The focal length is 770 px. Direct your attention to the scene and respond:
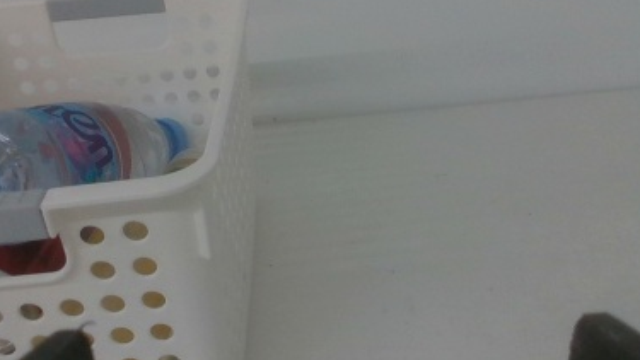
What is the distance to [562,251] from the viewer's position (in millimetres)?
442

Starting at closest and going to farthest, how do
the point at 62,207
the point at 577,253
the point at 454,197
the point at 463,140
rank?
the point at 62,207, the point at 577,253, the point at 454,197, the point at 463,140

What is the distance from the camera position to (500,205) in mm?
492

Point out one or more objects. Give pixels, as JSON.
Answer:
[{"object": "water bottle", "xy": [57, 150]}]

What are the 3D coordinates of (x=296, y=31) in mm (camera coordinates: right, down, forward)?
(-19, -116, 605)

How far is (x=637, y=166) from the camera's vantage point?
20.52 inches

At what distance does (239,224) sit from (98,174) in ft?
0.244

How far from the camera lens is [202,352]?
0.293m

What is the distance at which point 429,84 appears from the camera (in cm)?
63.0

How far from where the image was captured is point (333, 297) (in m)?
0.423

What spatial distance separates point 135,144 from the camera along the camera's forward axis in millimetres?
421

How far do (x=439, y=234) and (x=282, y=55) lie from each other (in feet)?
0.729

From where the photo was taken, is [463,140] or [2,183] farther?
[463,140]

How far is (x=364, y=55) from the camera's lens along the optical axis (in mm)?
617

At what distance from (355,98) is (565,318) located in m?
0.296

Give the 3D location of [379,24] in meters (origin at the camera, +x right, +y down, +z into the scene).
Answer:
(0.047, -0.121, 0.604)

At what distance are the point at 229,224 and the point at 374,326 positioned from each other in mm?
114

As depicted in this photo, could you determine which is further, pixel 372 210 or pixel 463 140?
pixel 463 140
